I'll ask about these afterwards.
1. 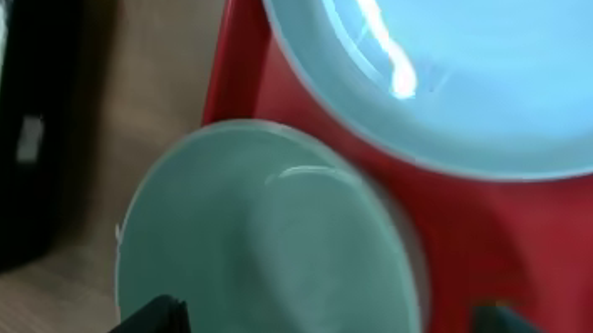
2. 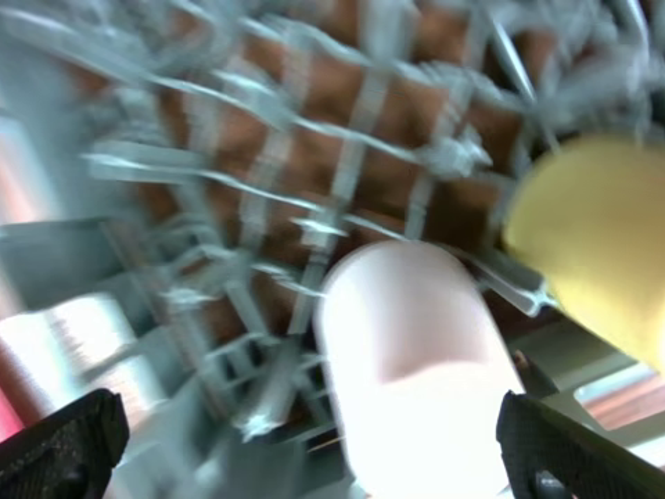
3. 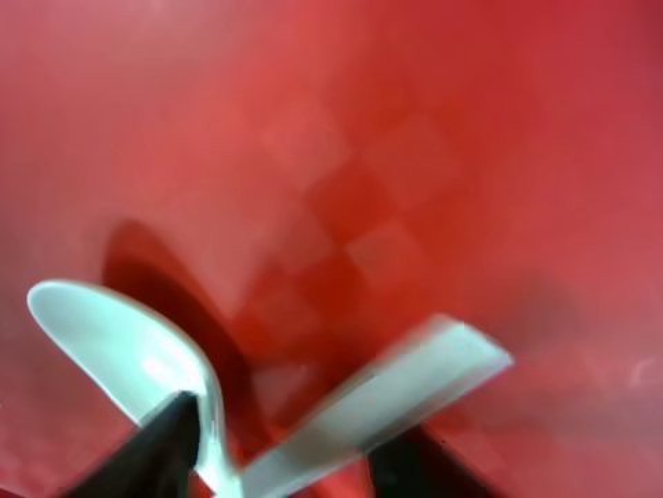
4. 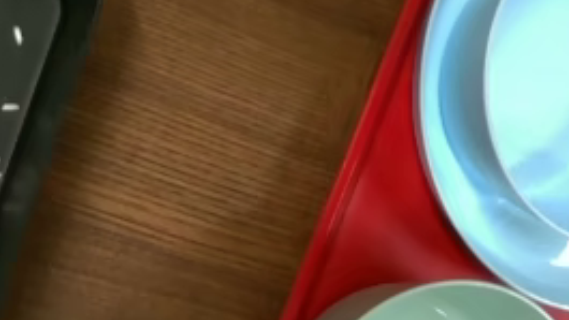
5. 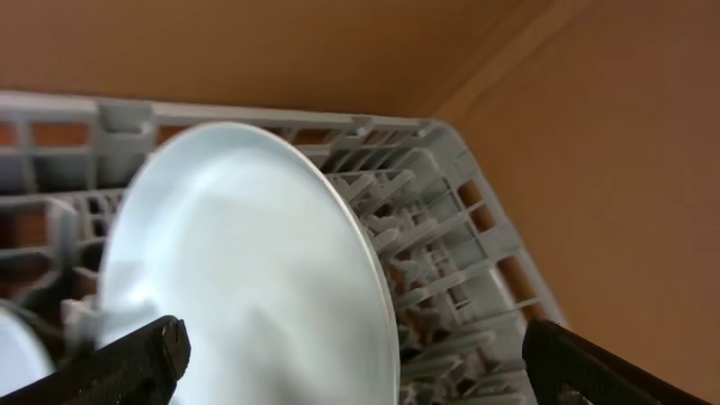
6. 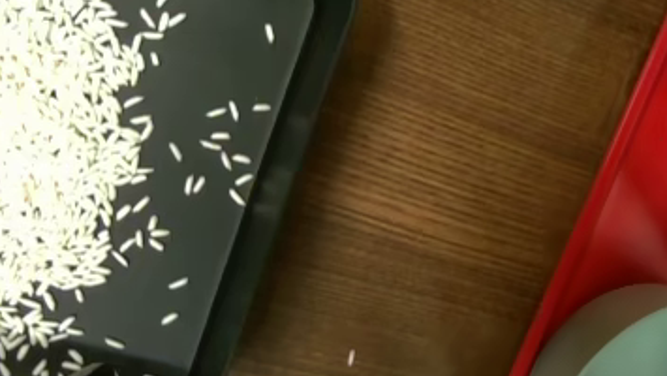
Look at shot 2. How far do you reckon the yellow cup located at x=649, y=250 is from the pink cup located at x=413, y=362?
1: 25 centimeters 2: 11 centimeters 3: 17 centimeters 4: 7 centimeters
4
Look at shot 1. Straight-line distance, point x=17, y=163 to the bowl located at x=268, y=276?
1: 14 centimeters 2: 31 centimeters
1
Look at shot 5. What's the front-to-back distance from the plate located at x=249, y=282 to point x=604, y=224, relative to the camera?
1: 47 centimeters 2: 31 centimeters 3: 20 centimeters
3
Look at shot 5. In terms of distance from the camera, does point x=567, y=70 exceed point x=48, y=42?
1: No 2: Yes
2
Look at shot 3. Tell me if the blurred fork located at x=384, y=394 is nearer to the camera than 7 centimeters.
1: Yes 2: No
2
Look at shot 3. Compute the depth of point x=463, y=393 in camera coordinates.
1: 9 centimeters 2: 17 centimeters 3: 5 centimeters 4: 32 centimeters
1
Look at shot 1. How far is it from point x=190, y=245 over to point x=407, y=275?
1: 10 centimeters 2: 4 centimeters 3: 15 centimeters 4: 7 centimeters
1
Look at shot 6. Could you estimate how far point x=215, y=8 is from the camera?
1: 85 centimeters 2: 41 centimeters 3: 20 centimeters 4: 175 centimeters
3
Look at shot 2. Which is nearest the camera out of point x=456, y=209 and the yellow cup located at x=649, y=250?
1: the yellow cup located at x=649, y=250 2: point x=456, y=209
1
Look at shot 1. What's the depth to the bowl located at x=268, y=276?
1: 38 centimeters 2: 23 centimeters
2
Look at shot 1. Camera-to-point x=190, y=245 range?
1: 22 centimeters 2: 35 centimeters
1
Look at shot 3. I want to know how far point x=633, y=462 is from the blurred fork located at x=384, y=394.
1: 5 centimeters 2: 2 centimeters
1
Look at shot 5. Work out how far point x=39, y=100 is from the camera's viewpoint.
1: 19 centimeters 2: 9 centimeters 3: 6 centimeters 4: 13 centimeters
1
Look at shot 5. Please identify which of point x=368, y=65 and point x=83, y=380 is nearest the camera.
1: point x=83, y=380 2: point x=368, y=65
1
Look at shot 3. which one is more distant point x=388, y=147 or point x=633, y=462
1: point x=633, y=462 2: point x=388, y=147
1
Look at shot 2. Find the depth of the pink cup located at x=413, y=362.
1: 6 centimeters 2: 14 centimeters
2
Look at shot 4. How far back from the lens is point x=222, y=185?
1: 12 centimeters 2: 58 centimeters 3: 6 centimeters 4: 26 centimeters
4
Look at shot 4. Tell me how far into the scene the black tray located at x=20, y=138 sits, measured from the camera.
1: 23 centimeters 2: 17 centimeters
1
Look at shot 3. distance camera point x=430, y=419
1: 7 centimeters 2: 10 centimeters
2
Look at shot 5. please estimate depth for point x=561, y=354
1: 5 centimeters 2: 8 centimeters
2
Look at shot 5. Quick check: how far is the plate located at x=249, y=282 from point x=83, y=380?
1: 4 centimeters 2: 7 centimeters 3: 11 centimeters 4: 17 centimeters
3
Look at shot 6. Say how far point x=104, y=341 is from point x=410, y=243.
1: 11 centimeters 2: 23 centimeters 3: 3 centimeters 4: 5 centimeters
1
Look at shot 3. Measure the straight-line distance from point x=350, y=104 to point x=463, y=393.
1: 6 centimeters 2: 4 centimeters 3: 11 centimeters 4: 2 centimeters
1
